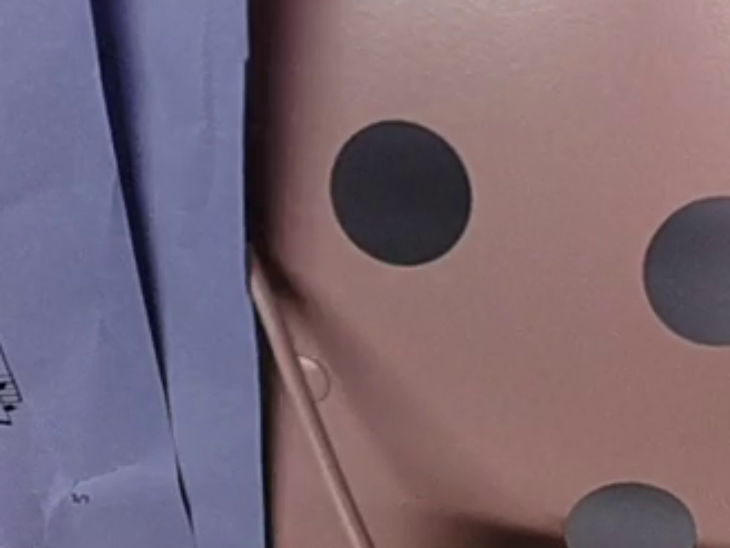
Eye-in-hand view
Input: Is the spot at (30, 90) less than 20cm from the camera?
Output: yes
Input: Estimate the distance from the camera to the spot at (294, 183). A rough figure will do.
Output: 10cm
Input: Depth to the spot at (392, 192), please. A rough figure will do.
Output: 10cm
